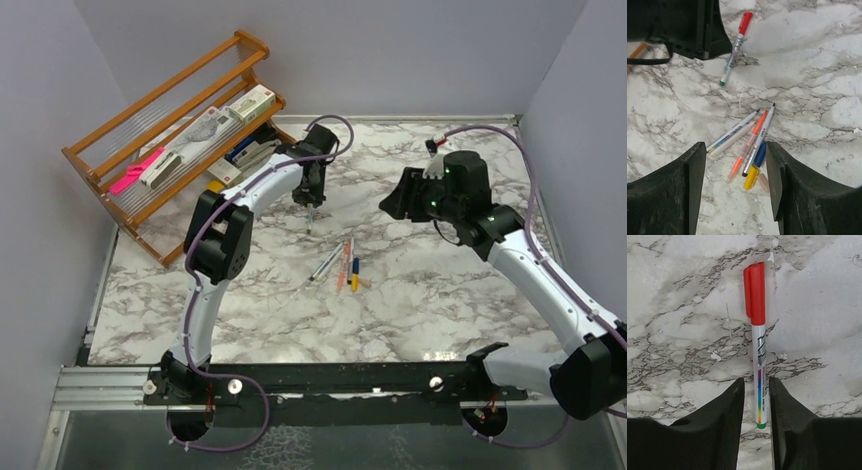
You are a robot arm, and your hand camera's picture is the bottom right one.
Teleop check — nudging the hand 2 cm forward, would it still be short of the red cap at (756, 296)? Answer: Yep.
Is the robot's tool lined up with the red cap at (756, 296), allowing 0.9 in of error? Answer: Nope.
